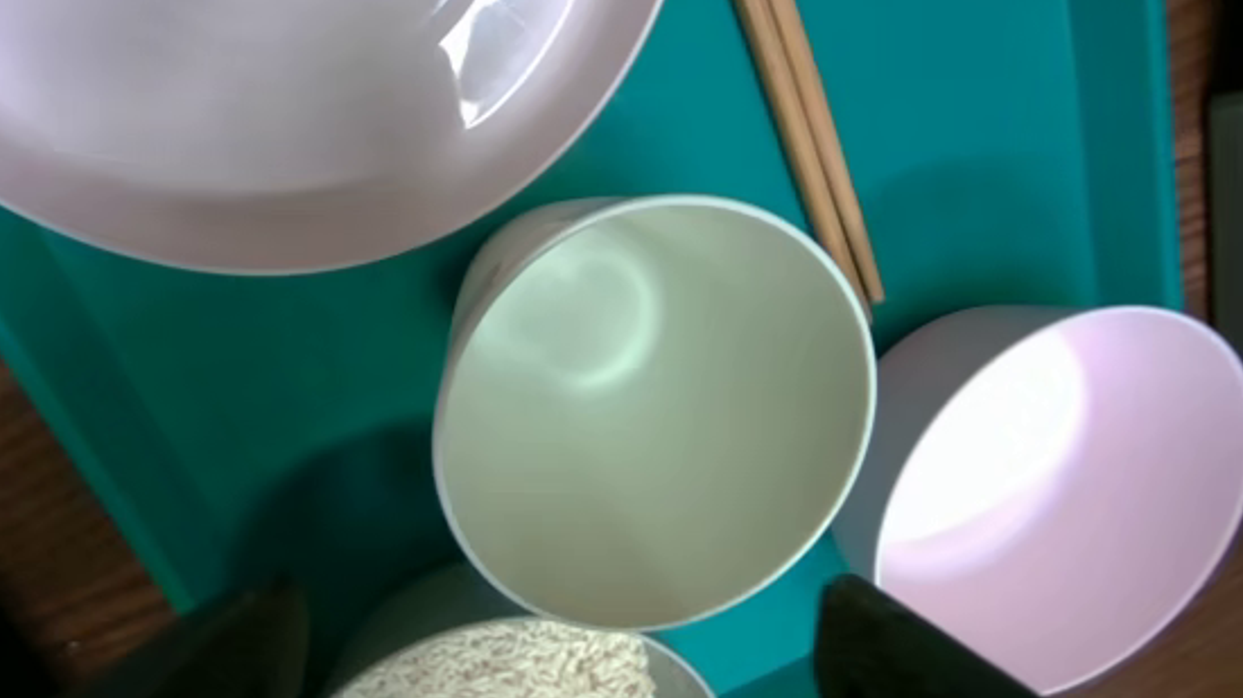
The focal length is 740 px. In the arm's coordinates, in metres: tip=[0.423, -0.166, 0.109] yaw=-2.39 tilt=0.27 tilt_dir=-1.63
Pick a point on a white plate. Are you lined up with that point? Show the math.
White plate: at (247, 102)
Where the gripper would land: (484, 368)
Offset right in the image ~ -0.053 m
Offset up in the image ~ 0.065 m
Image right, in the arm's axes = (cos(yaw), sin(yaw)) = (cos(-2.39), sin(-2.39)) = (-0.731, -0.683)
Image up, in the arm's axes = (-sin(yaw), cos(yaw)) = (0.683, -0.731)
Move = offset right * image right + offset up * image up = -0.053 * (-0.731, -0.683) + 0.065 * (0.683, -0.731) = (0.083, -0.011) m
Target = tip + move = (0.423, -0.166) + (0.083, -0.011) = (0.506, -0.177) m
Distance to move = sqrt(0.083**2 + (-0.011)**2) = 0.084 m
Lined up (within 0.02 m)? 0.084 >= 0.02, so no
